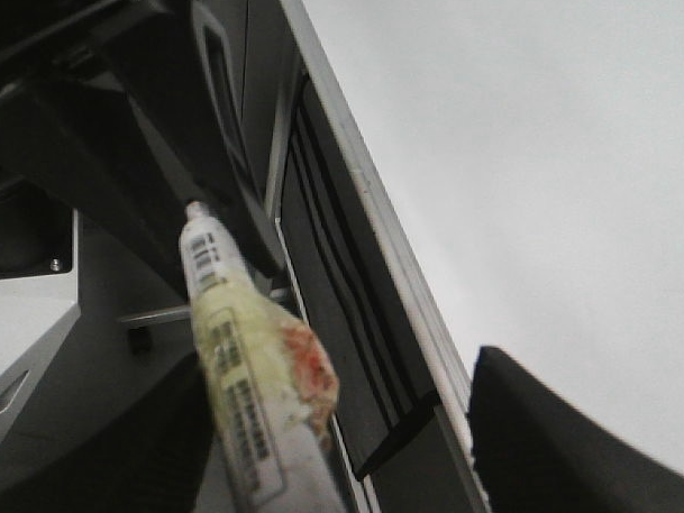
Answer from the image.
Input: Between the surface at (198, 222) and the surface at (138, 434), what's closest to the camera?
a: the surface at (198, 222) b: the surface at (138, 434)
Output: b
Input: Judge whether the surface at (197, 54) lies more than 30cm away from the camera.
a: Yes b: No
Output: b
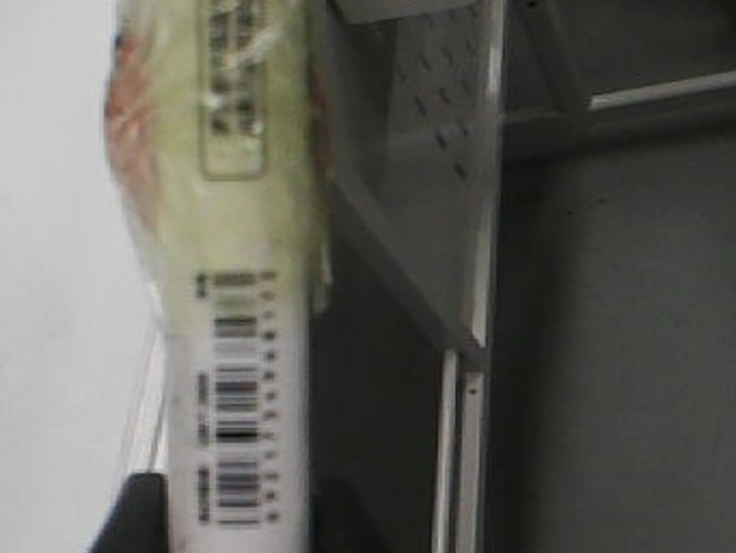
Input: Between the surface at (158, 44) and the surface at (532, 415), what's closest to the camera?
a: the surface at (532, 415) b: the surface at (158, 44)
Output: b
Input: Judge whether the surface at (294, 150) lies more than 20cm away from the camera.
a: No b: Yes
Output: a
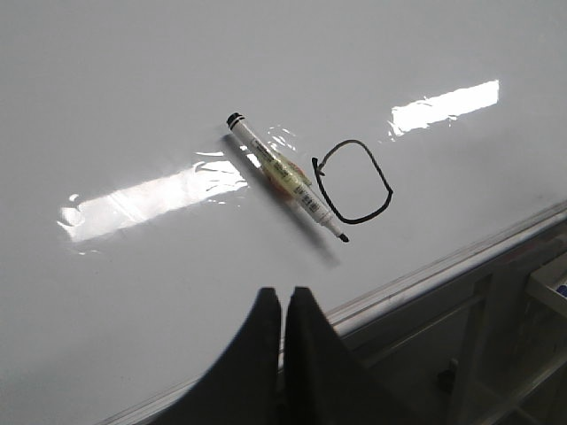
Input: Between the surface at (83, 156) and the surface at (467, 155), what's closest to the camera?
a: the surface at (467, 155) b: the surface at (83, 156)
Output: b
Input: Judge whether the surface at (346, 68) lies more than 80cm away from the camera.
a: No b: Yes
Output: a
